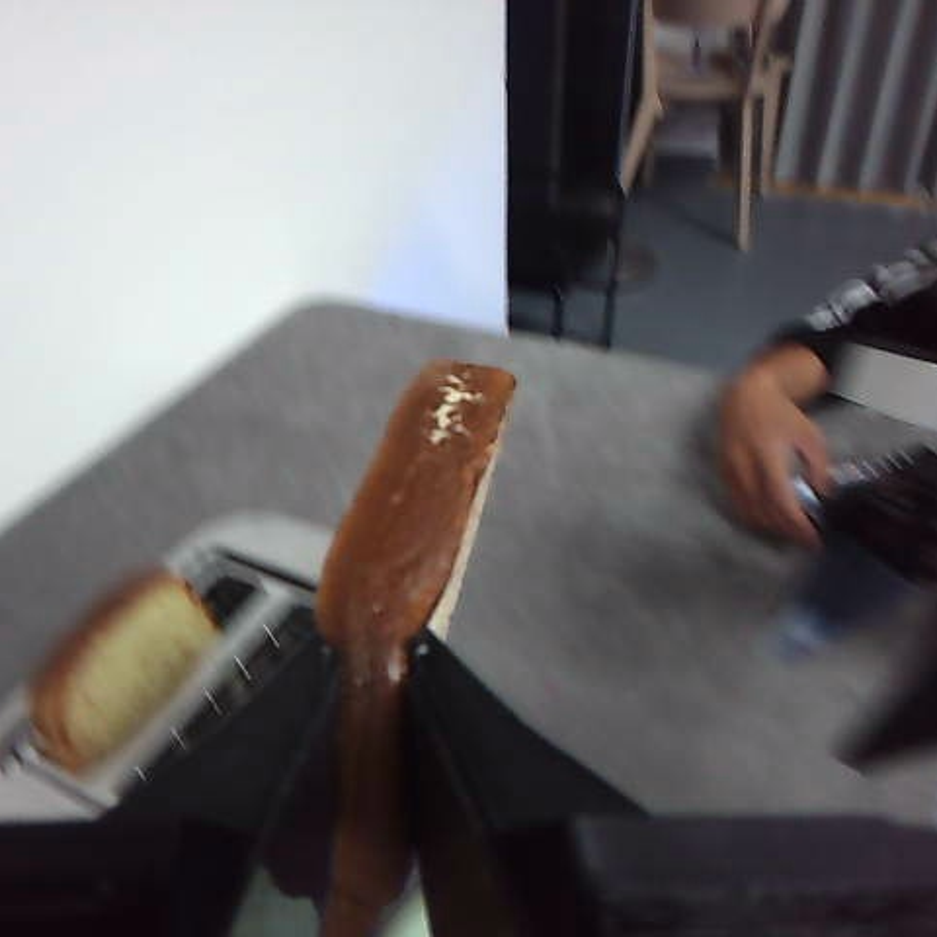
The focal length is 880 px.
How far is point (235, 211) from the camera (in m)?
1.023
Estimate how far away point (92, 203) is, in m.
0.843
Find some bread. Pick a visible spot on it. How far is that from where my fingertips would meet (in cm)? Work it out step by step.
Where the fingertips would meet: at (370, 648), depth ≈ 13.3 cm
Bread: at (120, 664), depth ≈ 43.6 cm
Forward = object depth - fingertip depth = 43.6 - 13.3 = 30.3 cm
Right of the fingertips ≈ -12.3 cm
Down from the fingertips ≈ 6.9 cm
Total distance = sqrt(forward^2 + right^2 + down^2) = sqrt(30.3^2 + (-12.3)^2 + 6.9^2) = 33.4 cm
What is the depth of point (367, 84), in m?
1.175
